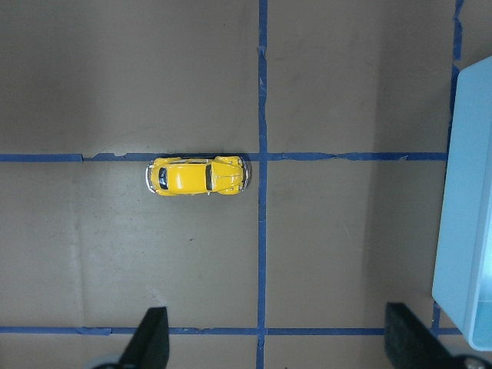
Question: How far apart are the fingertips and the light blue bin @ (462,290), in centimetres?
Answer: Close to 33.3 centimetres.

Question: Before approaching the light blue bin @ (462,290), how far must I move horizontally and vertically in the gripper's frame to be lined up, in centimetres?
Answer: It's 22.6 centimetres to the right and 8.6 centimetres down.

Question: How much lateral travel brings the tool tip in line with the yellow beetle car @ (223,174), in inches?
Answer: 1.6 inches to the left, roughly.

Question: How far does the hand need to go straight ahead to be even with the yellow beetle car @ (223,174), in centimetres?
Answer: The yellow beetle car @ (223,174): 27.2 centimetres.

